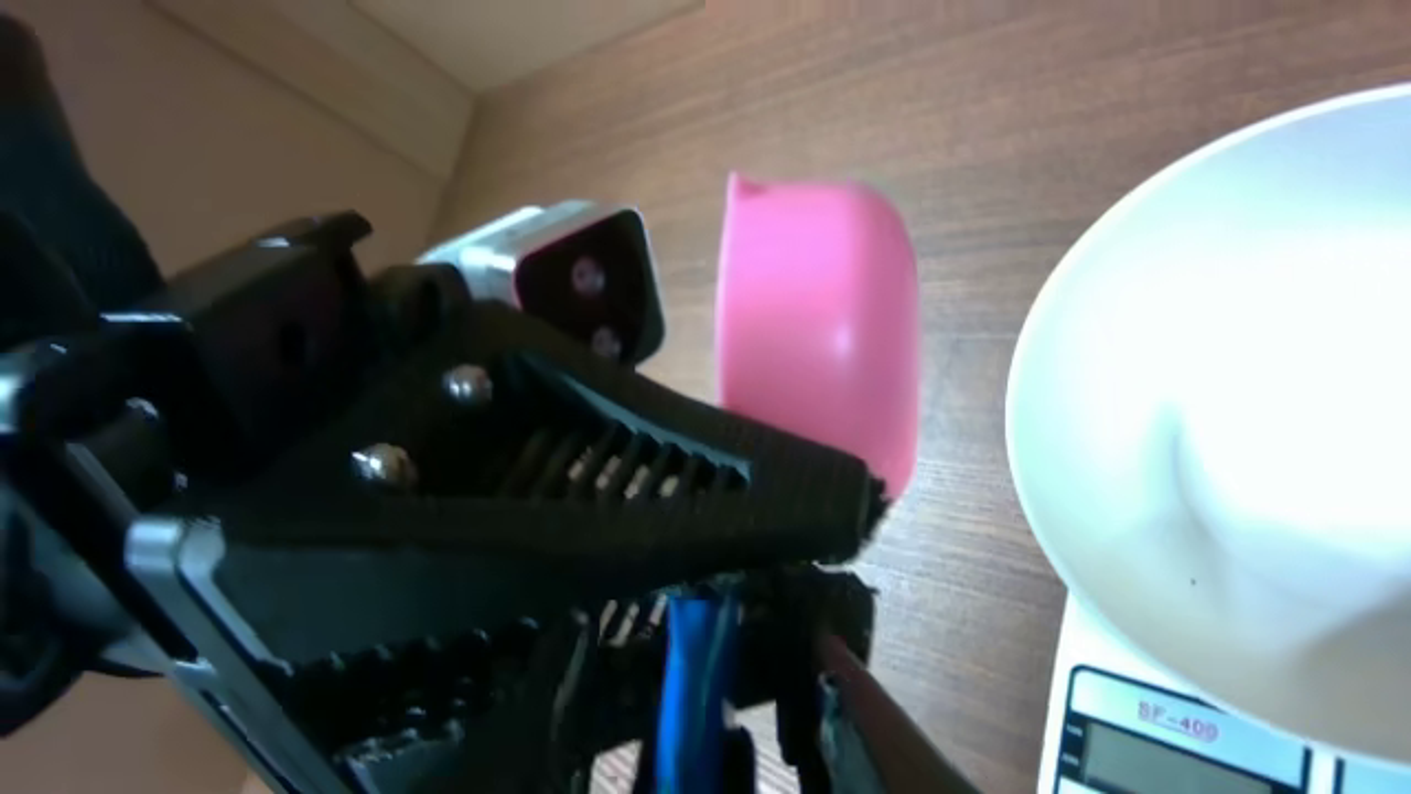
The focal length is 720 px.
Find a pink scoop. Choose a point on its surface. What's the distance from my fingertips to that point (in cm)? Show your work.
Where the fingertips would meet: pixel (696, 657), depth ≈ 9.5 cm
Pink scoop: pixel (816, 294), depth ≈ 10.8 cm
Ahead = object depth - fingertip depth = 10.8 - 9.5 = 1.3 cm
Right of the fingertips ≈ 1.8 cm
Down from the fingertips ≈ -5.0 cm
Total distance = sqrt(ahead^2 + right^2 + down^2) = sqrt(1.3^2 + 1.8^2 + (-5.0)^2) = 5.5 cm
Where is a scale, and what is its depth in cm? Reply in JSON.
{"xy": [1138, 739], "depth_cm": 24.5}
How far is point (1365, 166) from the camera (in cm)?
19.7
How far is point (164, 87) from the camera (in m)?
0.61
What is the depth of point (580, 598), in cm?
8.6
